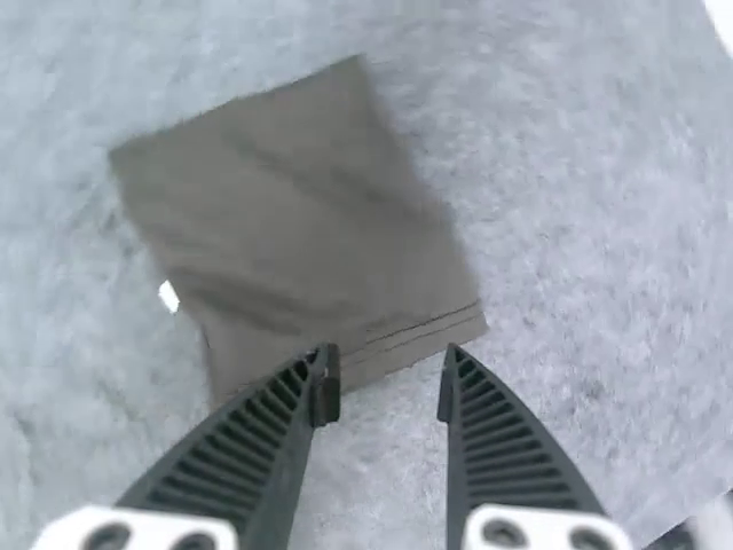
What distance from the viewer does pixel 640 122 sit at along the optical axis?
328 millimetres

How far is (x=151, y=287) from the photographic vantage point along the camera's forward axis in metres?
0.29

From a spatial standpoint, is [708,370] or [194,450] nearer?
[194,450]

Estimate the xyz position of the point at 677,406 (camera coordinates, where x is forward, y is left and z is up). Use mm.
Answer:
(320, -186, -81)

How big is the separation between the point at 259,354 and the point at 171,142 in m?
0.13

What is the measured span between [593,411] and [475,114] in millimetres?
195

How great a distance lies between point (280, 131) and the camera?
0.991ft

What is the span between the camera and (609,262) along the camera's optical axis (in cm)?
32.1

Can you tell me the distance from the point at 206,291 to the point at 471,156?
176mm

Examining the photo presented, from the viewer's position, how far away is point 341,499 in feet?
0.97

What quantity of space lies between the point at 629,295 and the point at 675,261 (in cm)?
3.7

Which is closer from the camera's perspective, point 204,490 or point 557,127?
point 204,490

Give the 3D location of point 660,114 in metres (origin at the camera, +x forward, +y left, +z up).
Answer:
(0.330, -0.180, 0.103)

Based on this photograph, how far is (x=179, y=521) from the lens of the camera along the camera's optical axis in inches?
2.90

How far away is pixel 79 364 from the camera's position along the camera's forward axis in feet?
0.94

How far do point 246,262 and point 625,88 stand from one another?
0.26 meters

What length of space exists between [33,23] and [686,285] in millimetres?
421

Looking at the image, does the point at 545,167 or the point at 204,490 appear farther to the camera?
the point at 545,167

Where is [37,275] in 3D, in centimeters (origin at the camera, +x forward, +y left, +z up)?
(28.6, 18.8, 0.0)

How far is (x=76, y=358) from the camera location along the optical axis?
11.24 inches

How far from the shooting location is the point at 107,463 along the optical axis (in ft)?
0.93
